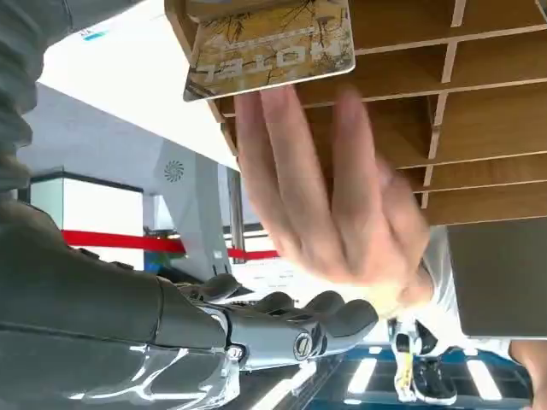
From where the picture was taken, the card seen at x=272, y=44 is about 0.125 m away.
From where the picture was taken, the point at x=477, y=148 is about 0.194 m away.
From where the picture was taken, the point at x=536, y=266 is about 0.285 m away.
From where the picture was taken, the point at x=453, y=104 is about 0.202 m away.
